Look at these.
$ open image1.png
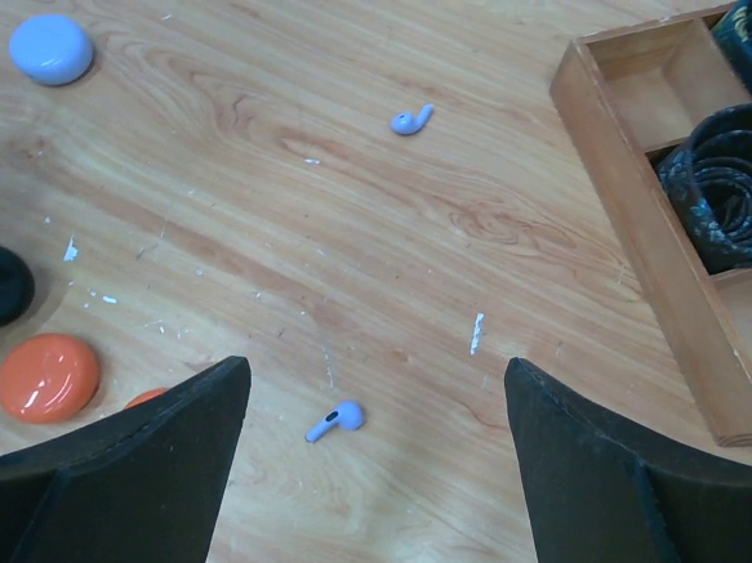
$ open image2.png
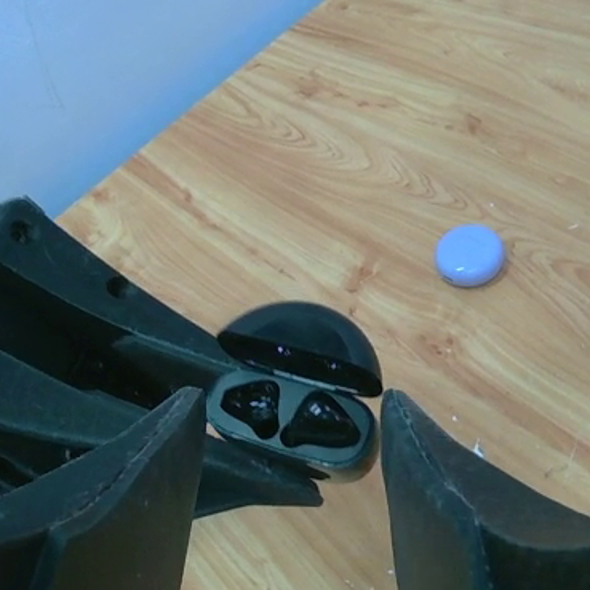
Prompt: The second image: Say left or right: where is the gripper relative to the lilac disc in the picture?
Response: Left

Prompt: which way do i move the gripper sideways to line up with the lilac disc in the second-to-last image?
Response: Left

